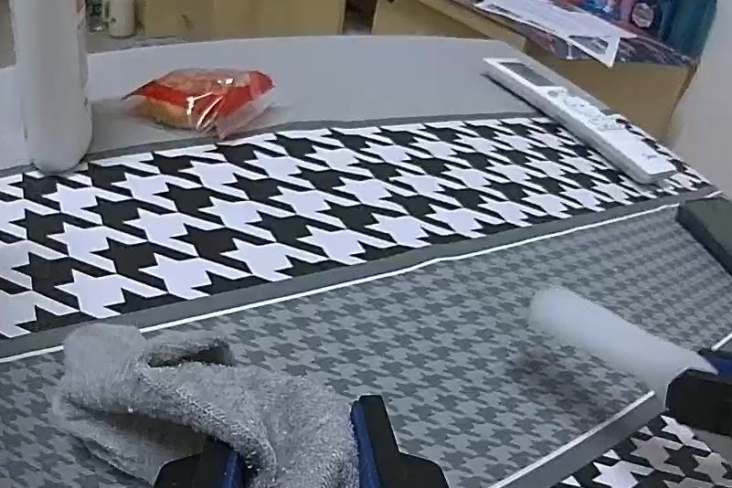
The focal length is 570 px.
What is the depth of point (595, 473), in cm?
17.5
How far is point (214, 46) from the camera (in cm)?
42.9
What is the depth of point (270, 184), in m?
0.288
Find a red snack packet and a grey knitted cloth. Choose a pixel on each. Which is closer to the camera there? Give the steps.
Red snack packet: pixel (219, 103), depth ≈ 30.3 cm
Grey knitted cloth: pixel (143, 400), depth ≈ 10.1 cm
Compare the depths: 10.1 < 30.3
Closer: grey knitted cloth
